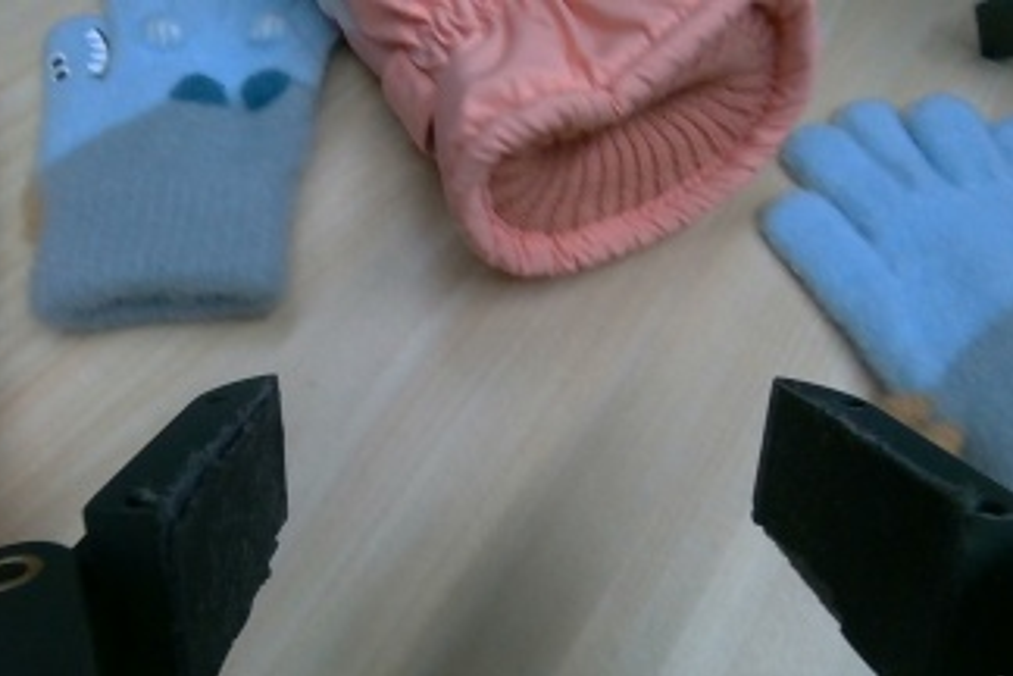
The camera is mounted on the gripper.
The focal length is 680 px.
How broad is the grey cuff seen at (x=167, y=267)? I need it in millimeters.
54 millimeters.
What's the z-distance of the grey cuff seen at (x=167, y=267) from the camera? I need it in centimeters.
14.3 centimeters.
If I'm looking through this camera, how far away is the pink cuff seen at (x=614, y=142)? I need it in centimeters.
15.0 centimeters.
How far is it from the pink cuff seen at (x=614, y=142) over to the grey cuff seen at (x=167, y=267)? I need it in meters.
0.101 meters.
